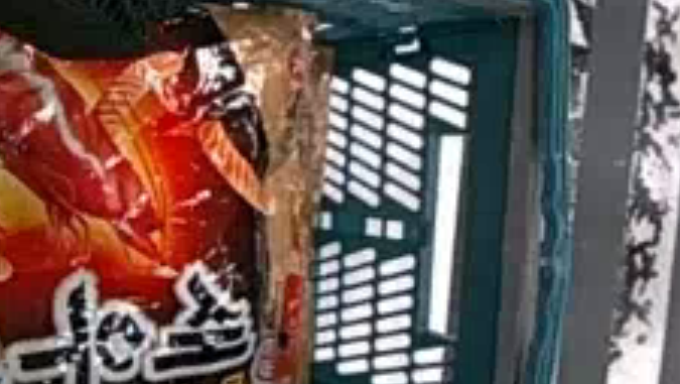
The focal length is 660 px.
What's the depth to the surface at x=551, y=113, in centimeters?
23.9 centimeters
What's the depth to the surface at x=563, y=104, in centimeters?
24.1 centimeters
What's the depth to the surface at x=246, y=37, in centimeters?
24.6 centimeters
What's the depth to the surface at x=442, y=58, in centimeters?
28.5 centimeters
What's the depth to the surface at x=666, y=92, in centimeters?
223.8 centimeters
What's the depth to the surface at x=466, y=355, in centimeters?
26.7 centimeters
